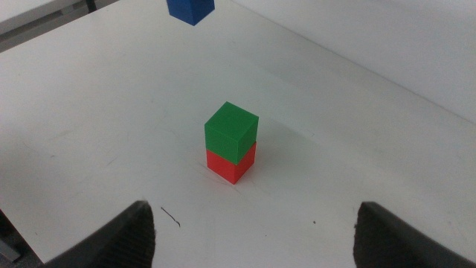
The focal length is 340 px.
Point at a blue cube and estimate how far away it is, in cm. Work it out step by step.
Position in the image: (186, 13)
Edges: (169, 12), (210, 12)
Size in pixels = 210 - 169 = 41 px
True size: about 6.2 cm
Depth = focal length * true size / size in pixels = 340 * 6.2 / 41 = 51.4 cm
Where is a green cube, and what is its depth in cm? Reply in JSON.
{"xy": [232, 125], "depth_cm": 41.2}
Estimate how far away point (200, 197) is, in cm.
46.0
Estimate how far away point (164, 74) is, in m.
0.621
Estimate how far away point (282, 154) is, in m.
0.516
